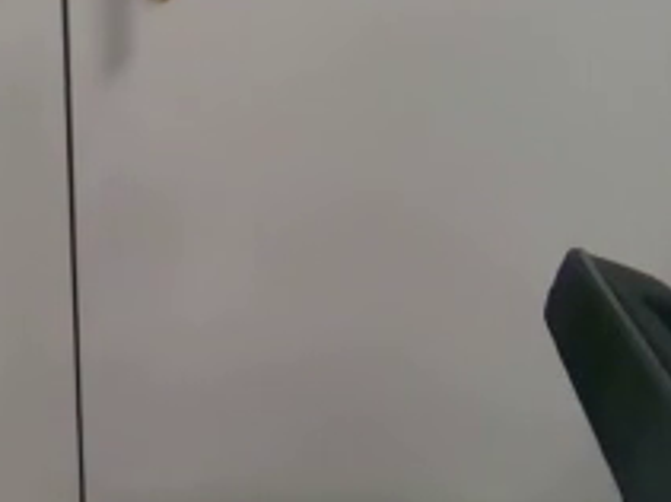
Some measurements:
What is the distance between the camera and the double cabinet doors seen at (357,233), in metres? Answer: 0.54 meters
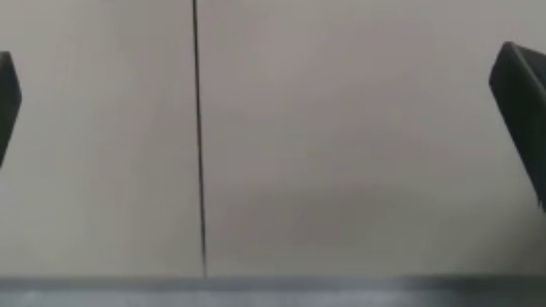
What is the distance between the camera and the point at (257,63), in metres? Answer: 0.53 meters
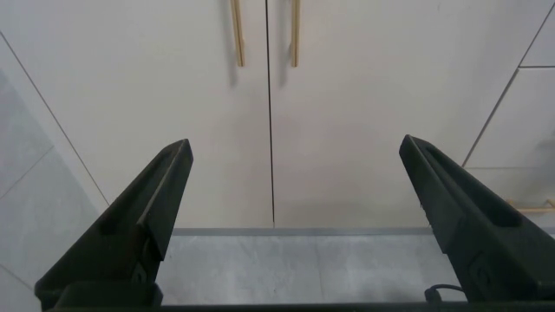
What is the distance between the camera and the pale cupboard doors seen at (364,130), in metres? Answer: 0.52 meters
